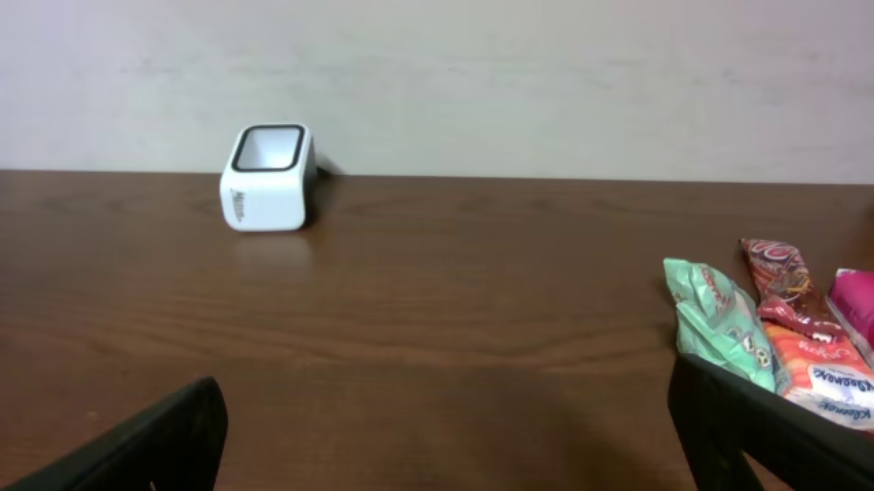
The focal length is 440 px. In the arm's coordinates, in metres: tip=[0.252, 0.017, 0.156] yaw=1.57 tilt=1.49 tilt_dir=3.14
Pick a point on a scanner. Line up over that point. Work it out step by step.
Scanner: pixel (268, 177)
Spot straight below the gripper: below the picture
Gap right in the picture ≈ -0.170 m
Gap up in the picture ≈ 0.361 m
Picture right, in the arm's axes = (cos(yaw), sin(yaw)) = (cos(1.57), sin(1.57)) = (0.001, 1.000)
Picture up, in the arm's axes = (-sin(yaw), cos(yaw)) = (-1.000, 0.001)
Move = gap right · picture right + gap up · picture up = -0.170 · (0.001, 1.000) + 0.361 · (-1.000, 0.001) = (-0.361, -0.170) m
New position = tip + move = (0.252, 0.017) + (-0.361, -0.170) = (-0.109, -0.153) m
Distance to move = √((-0.361)² + (-0.170)²) = 0.399 m
Already lined up (within 0.02 m)? 0.399 ≥ 0.02, so no
